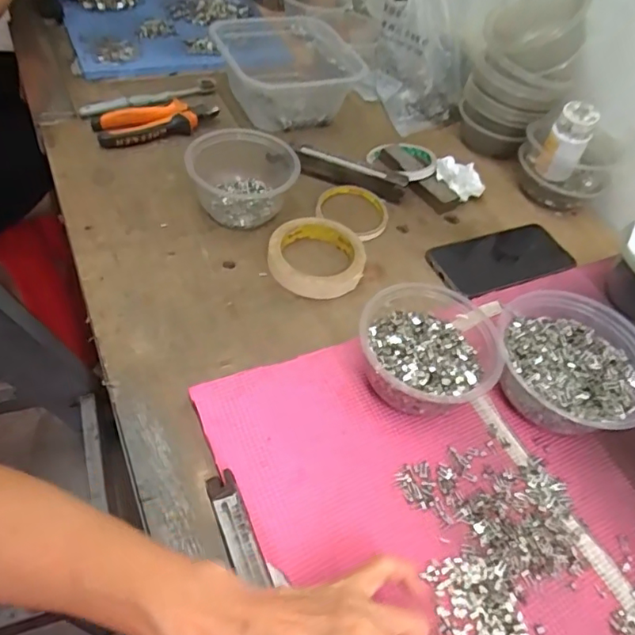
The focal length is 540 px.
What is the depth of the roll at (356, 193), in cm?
62.7
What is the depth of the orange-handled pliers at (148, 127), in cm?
66.5
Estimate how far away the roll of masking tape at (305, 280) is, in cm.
55.8
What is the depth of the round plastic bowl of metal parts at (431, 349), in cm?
46.2
